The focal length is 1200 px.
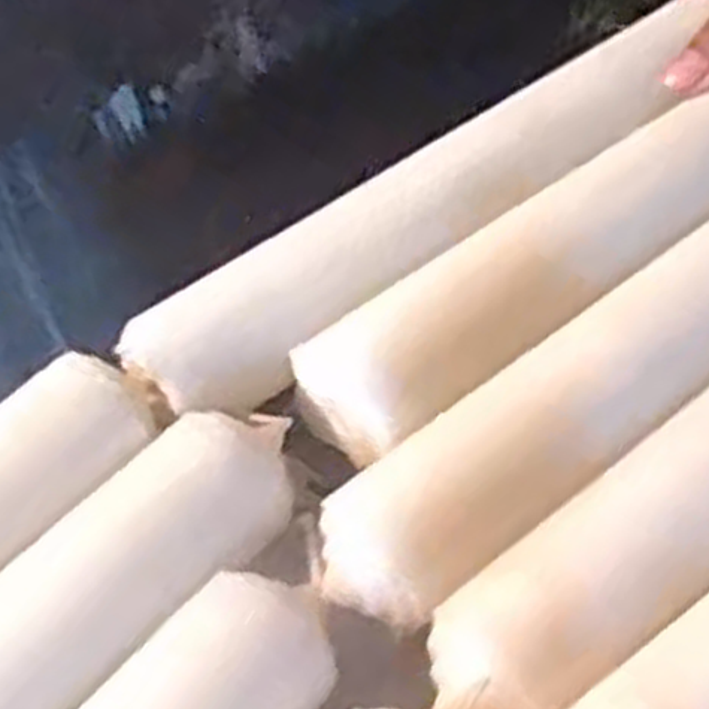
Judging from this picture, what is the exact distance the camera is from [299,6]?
91.7 centimetres

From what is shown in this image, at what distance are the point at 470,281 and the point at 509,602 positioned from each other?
4.51 inches

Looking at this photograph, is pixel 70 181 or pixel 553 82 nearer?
pixel 553 82

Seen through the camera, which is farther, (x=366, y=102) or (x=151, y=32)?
(x=366, y=102)

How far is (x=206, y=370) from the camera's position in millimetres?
395

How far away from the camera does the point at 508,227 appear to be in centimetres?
41.0

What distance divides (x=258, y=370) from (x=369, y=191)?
0.081 m

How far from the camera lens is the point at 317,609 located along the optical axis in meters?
0.349

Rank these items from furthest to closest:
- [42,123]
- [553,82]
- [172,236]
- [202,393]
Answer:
[172,236] > [42,123] > [553,82] > [202,393]

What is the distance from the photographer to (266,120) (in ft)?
3.114

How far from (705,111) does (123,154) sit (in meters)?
0.534

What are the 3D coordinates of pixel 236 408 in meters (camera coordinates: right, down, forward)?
(-0.039, 0.018, 0.396)

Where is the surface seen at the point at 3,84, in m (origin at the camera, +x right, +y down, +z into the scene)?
(-0.230, -0.178, 0.796)

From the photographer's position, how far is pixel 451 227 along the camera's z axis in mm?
433

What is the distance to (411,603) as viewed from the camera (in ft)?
1.133

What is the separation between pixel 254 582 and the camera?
1.126 ft

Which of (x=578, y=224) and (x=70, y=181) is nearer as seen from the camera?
(x=578, y=224)

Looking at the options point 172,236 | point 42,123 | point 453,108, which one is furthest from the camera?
point 453,108

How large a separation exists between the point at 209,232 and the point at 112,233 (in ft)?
0.288

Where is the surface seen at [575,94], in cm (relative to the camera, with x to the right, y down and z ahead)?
(8.6, -10.1, 46.1)

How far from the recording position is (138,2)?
83.2 cm

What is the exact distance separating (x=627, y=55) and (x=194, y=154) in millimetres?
509
